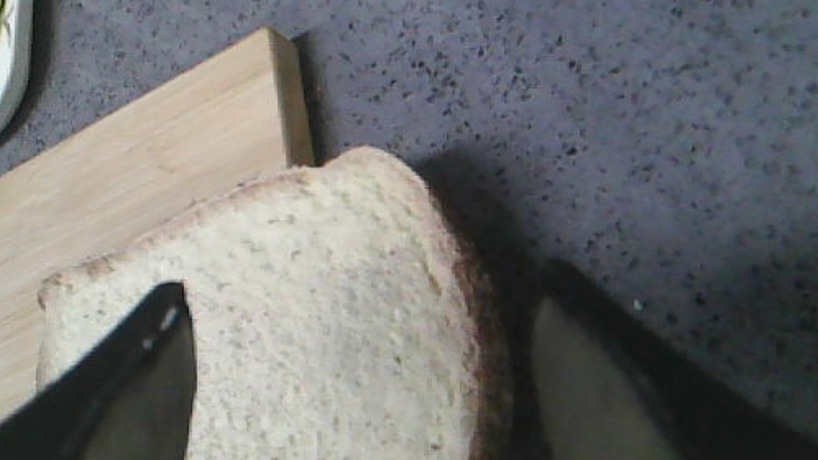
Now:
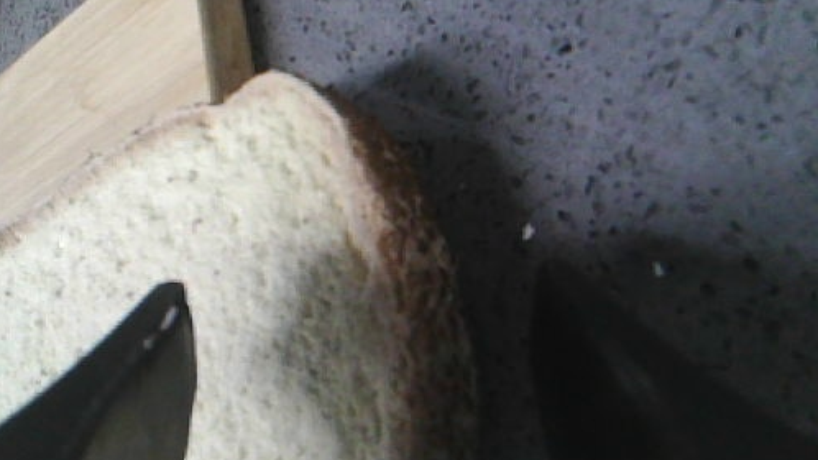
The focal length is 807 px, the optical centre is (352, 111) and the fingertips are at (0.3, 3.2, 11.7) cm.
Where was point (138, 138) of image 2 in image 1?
[242, 189]
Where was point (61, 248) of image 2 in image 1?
[160, 274]
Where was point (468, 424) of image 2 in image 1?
[509, 400]
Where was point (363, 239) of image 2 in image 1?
[440, 265]
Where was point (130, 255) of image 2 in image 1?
[232, 278]
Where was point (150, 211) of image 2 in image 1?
[251, 244]
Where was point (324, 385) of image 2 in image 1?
[406, 369]
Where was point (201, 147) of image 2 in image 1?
[299, 198]
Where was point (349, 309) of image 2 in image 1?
[427, 315]
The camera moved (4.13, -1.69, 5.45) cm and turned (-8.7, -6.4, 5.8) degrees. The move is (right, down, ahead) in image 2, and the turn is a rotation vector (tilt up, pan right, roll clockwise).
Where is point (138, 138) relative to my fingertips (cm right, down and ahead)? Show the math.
Match in image 1: (242, 189)
Lens distortion: small
Corrected for the turn = (242, 189) rotated by (8.7, 6.4, -5.8) degrees = (335, 72)
Shift in x = 335 − 138 = 197 px
Pixels from centre = 335 − 352 = -17 px
Depth = (focal length × move right − pixels from centre × move ahead) ÷ shift = (807 × 4.13 − (-17) × 5.45) ÷ 197 = (3332.91 − (-92.65)) ÷ 197 = 3425.56 ÷ 197 = 17.4 cm
Right of the camera = (x − centre x) × depth ÷ focal length = (138 − 352) × 17.4 ÷ 807 = -4.6 cm
Down from the camera = (y − centre y) × depth ÷ focal length = (138 − 111) × 17.4 ÷ 807 = 0.6 cm
From the fingertips = (right, down, depth) − fingertips = (-4.6, 0.6, 17.4) − (0.3, 3.2, 11.7) = (-4.9, -2.6, 5.7) cm
Between the fingers? no
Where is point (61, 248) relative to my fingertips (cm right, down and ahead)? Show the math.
Match in image 1: (160, 274)
Lens distortion: small
Corrected for the turn = (160, 274) rotated by (8.7, 6.4, -5.8) degrees = (267, 161)
Shift in x = 267 − 61 = 206 px
Pixels from centre = 267 − 352 = -85 px
Depth = (focal length × move right − pixels from centre × move ahead) ÷ shift = (807 × 4.13 − (-85) × 5.45) ÷ 206 = (3332.91 − (-463.25)) ÷ 206 = 3796.16 ÷ 206 = 18.4 cm
Right of the camera = (x − centre x) × depth ÷ focal length = (61 − 352) × 18.4 ÷ 807 = -6.6 cm
Down from the camera = (y − centre y) × depth ÷ focal length = (248 − 111) × 18.4 ÷ 807 = 3.1 cm
From the fingertips = (right, down, depth) − fingertips = (-6.6, 3.1, 18.4) − (0.3, 3.2, 11.7) = (-6.9, -0.1, 6.7) cm
Between the fingers? no
